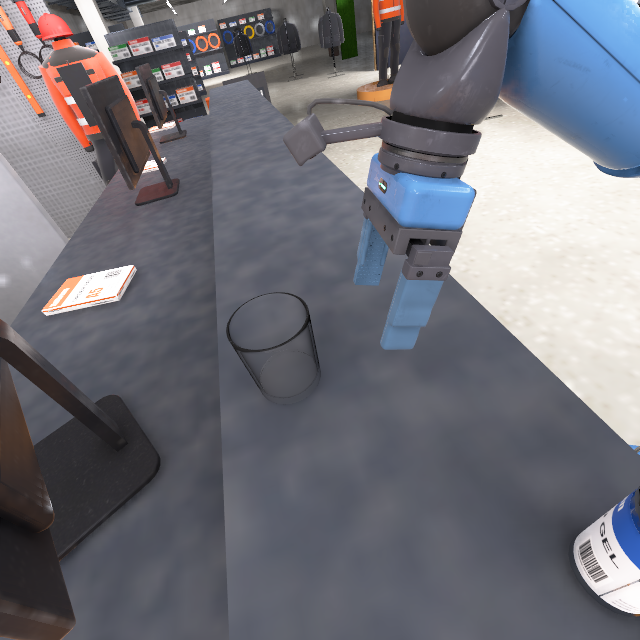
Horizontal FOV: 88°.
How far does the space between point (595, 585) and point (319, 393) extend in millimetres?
238

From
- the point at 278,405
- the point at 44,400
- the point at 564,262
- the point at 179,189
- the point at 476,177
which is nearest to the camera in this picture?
the point at 278,405

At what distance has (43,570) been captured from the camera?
0.974 feet

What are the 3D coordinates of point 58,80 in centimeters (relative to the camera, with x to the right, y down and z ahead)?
(-211.5, -193.7, 265.1)

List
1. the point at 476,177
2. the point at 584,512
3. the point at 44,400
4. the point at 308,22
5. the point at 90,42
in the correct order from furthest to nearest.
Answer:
the point at 308,22 > the point at 90,42 > the point at 476,177 > the point at 44,400 > the point at 584,512

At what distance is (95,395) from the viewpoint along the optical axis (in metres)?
0.641

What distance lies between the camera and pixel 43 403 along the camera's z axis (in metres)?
0.650

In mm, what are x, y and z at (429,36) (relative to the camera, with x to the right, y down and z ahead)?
(64, -165, 191)

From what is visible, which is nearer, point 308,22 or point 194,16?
point 194,16

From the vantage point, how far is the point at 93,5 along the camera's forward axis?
22.830 feet

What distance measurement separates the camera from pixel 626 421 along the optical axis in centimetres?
128.4

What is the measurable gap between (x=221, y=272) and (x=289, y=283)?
0.453 ft

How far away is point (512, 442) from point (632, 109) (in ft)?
0.854

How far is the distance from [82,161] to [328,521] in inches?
171.62

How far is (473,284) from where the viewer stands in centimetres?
201.2

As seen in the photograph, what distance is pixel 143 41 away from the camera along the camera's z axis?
216.62 inches

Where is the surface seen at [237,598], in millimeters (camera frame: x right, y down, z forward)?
(-59, 198, 234)

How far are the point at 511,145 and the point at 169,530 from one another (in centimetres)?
433.3

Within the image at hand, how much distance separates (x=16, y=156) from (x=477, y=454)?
15.120 feet

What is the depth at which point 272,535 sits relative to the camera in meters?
0.259

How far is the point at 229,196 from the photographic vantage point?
2.699 feet

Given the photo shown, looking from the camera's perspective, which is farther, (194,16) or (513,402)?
(194,16)

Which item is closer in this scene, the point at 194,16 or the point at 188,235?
the point at 188,235
